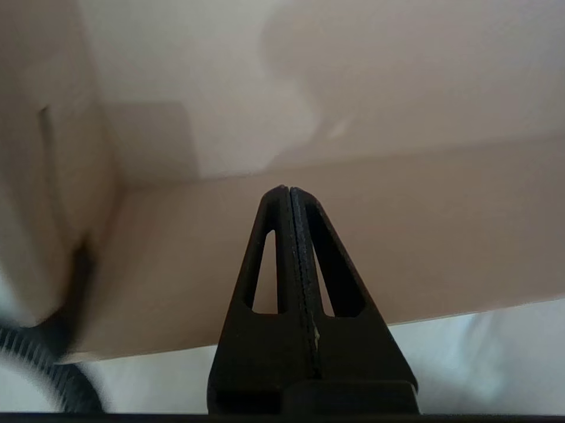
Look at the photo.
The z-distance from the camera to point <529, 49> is 24 cm.
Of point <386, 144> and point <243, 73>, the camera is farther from point <386, 144>.
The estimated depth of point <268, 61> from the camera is 21 cm.
